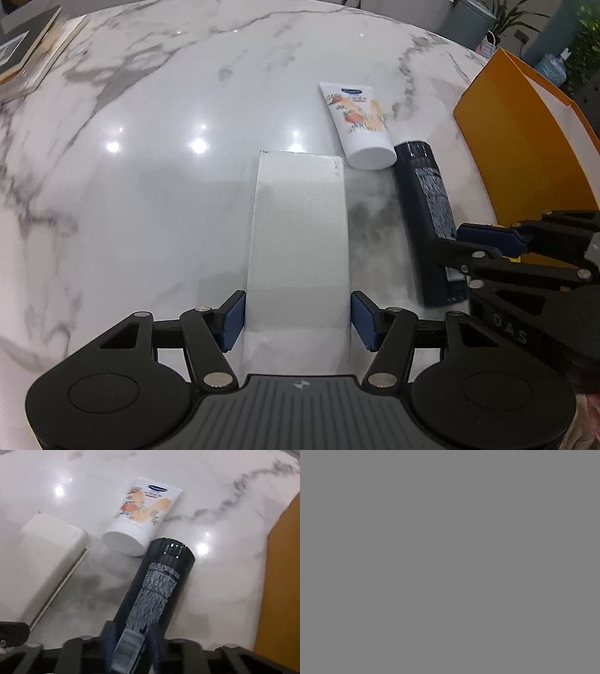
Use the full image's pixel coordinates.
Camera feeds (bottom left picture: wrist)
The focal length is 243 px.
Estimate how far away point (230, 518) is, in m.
0.27
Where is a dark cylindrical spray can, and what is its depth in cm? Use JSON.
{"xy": [156, 583], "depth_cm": 18.6}
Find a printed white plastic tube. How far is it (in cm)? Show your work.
Position in the image: (141, 514)
Opposite edges: (121, 505), (159, 526)
Apparent size = sqrt((159 - 121)^2 + (526 - 505)^2) = 43 px
True size: about 4.2 cm
Depth = focal length * true size / apparent size = 243 * 4.2 / 43 = 23.7 cm
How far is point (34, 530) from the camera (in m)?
0.21
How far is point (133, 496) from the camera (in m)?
0.24
